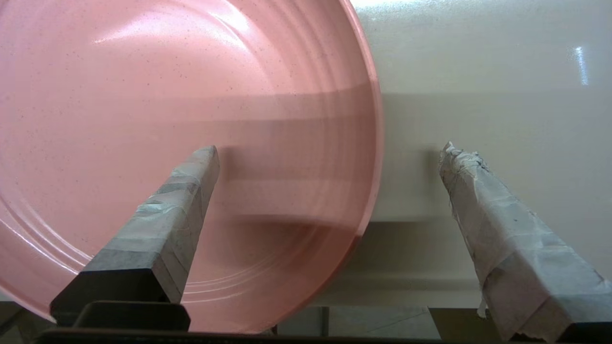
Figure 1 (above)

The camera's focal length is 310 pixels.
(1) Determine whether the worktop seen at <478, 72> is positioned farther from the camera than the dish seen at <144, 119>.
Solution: Nope
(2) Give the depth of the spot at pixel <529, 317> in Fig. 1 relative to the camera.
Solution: 2.7 inches
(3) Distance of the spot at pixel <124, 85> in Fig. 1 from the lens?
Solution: 5.6 inches
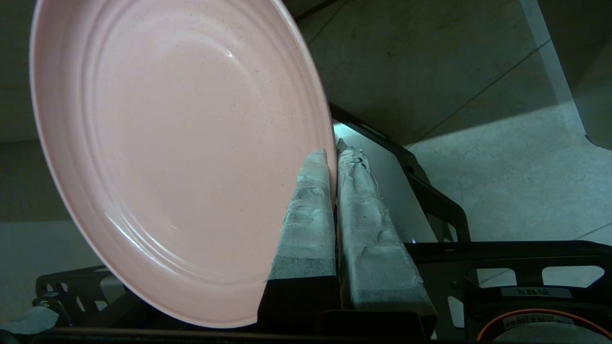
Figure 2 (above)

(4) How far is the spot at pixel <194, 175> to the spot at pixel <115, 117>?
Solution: 2.4 inches
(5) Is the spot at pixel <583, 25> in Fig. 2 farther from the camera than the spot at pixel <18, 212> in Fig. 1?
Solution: Yep
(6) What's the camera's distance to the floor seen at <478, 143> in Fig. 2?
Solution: 24.3 inches
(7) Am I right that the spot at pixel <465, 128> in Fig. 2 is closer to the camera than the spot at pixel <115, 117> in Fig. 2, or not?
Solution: Nope
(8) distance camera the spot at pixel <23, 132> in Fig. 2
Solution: 28.2 inches
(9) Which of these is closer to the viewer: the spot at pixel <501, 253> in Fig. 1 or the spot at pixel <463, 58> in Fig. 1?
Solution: The spot at pixel <501, 253> in Fig. 1
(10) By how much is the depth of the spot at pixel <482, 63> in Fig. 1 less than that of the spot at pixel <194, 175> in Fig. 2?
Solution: 2.8 inches
